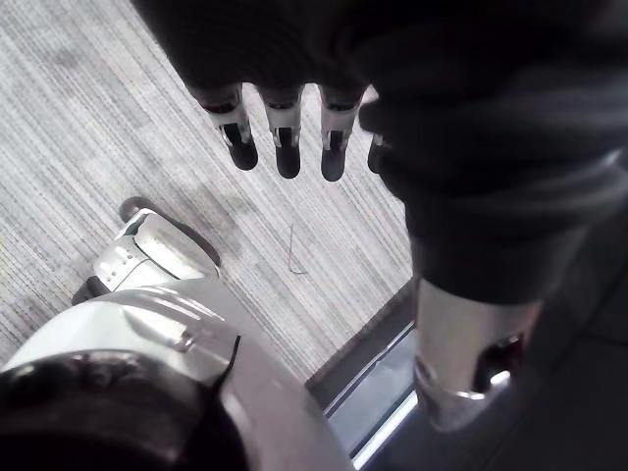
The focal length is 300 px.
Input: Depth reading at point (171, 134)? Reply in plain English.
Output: Point (171, 134) sits about 53.9cm away.
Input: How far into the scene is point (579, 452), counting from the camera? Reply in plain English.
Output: About 44.9cm.
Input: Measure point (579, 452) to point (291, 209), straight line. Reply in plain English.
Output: Just about 62.4cm.
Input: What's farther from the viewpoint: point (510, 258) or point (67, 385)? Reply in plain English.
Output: Point (67, 385) is deeper.
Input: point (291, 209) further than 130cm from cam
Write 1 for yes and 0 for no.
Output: 0
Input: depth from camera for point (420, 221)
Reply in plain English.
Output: 7.2cm.
